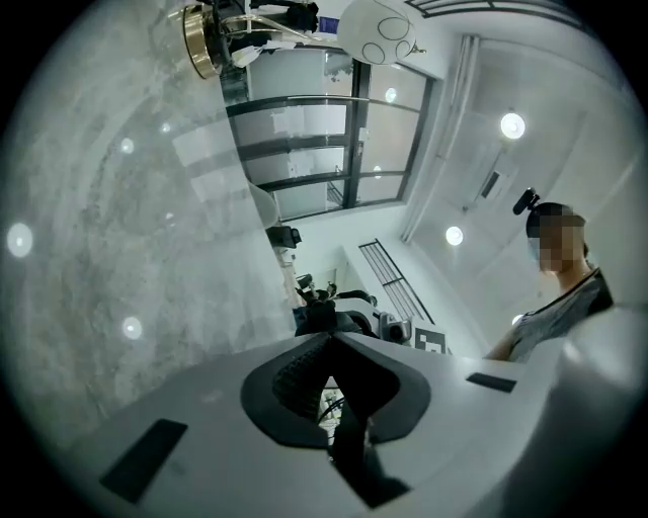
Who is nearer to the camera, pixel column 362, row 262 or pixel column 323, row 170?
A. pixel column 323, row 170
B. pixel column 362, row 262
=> A. pixel column 323, row 170
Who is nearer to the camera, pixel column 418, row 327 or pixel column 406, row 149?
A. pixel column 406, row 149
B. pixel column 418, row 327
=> B. pixel column 418, row 327
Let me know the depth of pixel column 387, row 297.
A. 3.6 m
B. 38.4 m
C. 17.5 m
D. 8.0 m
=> A. 3.6 m
